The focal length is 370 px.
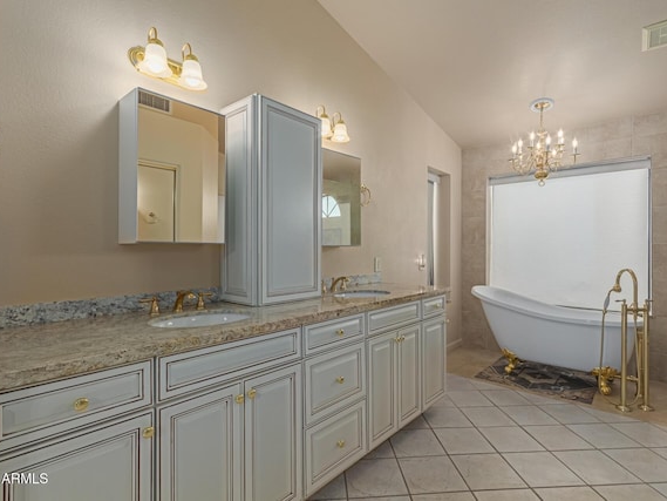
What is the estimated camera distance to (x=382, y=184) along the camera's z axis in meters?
3.26

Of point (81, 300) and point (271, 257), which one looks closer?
point (81, 300)

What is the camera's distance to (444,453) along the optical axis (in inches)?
85.8

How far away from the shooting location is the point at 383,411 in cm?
212

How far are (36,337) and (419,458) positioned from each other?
1.96 m

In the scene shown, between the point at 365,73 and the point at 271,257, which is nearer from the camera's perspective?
the point at 271,257

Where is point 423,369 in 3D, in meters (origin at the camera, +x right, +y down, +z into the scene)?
(0.60, 0.79, 2.46)

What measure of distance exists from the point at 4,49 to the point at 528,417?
11.4 ft

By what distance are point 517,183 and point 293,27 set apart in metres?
2.97

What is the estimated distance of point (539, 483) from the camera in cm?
189

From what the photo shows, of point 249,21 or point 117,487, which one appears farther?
point 249,21

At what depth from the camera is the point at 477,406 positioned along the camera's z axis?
9.27 feet

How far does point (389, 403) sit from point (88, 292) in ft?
5.40

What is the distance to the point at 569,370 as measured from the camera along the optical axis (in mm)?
3506

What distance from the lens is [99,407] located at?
1.03 metres

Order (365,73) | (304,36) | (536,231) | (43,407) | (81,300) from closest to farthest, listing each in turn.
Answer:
(43,407) → (81,300) → (304,36) → (365,73) → (536,231)

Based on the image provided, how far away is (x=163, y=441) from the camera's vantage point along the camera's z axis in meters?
1.17

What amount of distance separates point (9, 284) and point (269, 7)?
2038mm

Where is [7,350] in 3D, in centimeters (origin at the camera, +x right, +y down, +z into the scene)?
(-92, 28, 106)

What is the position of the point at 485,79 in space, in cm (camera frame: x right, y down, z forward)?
(128, -144, 309)

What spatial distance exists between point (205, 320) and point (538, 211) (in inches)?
146

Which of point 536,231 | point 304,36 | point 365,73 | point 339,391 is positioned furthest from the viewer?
point 536,231

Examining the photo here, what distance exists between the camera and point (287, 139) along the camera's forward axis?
2044 millimetres
